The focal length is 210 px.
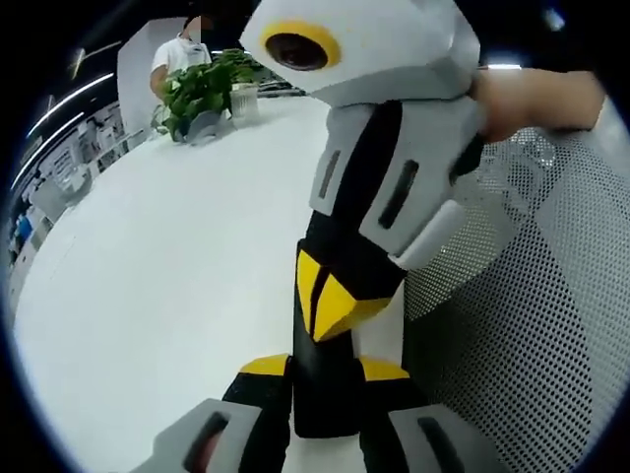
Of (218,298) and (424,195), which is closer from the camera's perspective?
(424,195)

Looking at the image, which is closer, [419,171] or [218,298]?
[419,171]

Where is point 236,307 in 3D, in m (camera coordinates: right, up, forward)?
(-0.070, -0.043, 0.148)

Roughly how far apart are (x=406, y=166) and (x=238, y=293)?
0.149m

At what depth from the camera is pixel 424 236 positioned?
0.066 meters

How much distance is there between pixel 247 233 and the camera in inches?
8.02

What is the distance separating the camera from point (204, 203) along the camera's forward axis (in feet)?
0.785

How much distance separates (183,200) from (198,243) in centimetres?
11.3

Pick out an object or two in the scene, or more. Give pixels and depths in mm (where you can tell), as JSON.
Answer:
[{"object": "black remote control", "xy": [325, 404], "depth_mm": 95}, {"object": "person", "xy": [177, 53]}, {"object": "potted plant", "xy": [202, 94]}]

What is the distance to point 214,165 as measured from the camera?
1.060ft

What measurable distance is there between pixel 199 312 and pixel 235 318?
34 mm

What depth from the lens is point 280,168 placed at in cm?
30.3

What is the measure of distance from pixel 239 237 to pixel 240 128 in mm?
508

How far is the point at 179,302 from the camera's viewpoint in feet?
0.474

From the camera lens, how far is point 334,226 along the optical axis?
0.102 metres

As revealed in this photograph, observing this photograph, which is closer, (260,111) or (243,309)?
(243,309)

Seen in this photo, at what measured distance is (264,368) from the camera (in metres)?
0.084

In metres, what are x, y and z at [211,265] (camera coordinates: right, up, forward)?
(-0.107, -0.011, 0.173)
